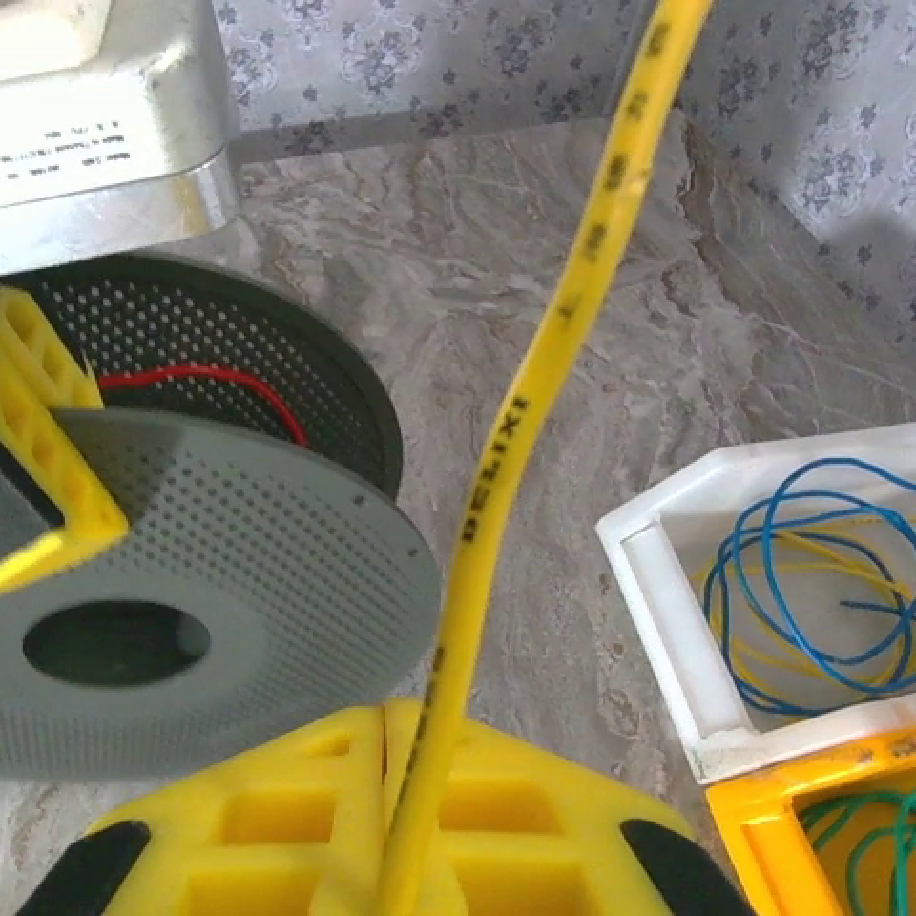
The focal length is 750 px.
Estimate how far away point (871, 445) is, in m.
0.327
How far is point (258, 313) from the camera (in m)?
0.223
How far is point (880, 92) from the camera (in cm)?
46.4
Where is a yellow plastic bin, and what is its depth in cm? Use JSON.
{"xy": [758, 806], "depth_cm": 27.4}
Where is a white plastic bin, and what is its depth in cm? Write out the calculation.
Location: (661, 539)
Edge pixels: (782, 442), (861, 737)
Apparent size = sqrt((861 - 782)^2 + (737 - 442)^2) = 305 px
True size: about 12.3 cm
Distance from the camera = focal length * true size / apparent size = 750 * 12.3 / 305 = 30.2 cm
